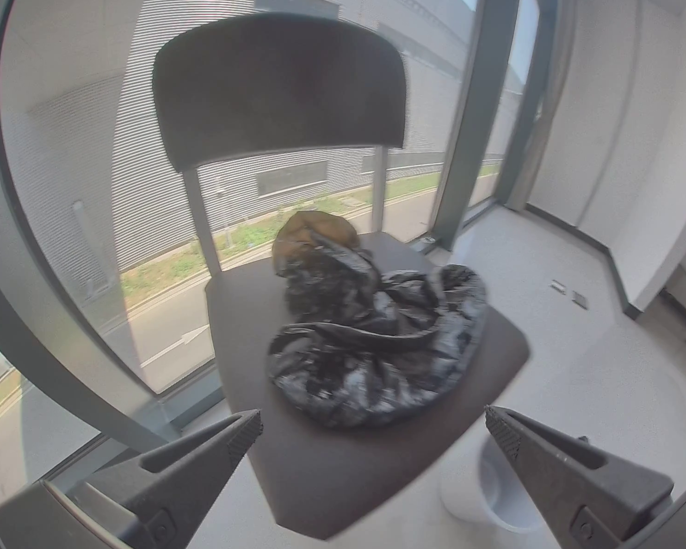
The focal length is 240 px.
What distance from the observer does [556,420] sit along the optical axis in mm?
541

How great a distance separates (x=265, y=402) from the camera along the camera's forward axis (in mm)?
210

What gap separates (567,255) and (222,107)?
233.5cm

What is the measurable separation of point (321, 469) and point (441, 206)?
4.278 ft

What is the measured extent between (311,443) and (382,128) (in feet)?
1.502

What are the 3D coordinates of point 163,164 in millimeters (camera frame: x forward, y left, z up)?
(357, 322, 200)

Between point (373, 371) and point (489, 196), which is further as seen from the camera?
point (489, 196)

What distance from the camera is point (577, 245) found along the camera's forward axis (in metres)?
1.682

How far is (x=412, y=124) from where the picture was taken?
80.1 cm

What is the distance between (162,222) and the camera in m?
0.405

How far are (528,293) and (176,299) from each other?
150.4 cm

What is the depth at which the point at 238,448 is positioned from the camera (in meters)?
0.074

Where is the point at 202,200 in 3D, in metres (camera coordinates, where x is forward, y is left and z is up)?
(0.324, 0.207, 0.110)

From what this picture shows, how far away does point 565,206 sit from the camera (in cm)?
186.1

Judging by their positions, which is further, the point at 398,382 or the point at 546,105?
the point at 546,105

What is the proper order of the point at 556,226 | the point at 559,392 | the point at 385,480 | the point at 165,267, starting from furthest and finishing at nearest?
the point at 556,226
the point at 559,392
the point at 165,267
the point at 385,480

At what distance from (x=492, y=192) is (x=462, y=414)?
8.605ft

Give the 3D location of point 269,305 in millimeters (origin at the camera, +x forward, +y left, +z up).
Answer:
(311, 97, -39)

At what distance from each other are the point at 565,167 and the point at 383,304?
2.850m

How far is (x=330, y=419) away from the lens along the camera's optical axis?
0.190m

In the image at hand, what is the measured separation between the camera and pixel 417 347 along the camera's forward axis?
223 mm

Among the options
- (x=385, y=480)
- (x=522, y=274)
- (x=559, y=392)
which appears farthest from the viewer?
(x=522, y=274)

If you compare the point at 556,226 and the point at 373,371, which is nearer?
the point at 373,371
